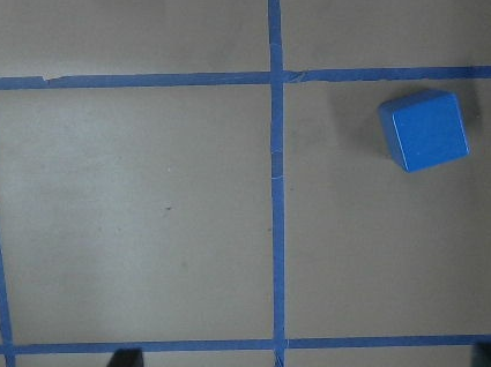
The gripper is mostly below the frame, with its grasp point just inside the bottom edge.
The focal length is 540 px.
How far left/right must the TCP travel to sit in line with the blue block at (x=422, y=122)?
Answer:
Just about 10.3 centimeters right.
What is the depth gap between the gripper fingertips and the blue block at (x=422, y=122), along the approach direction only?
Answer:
Around 24.3 centimeters forward.
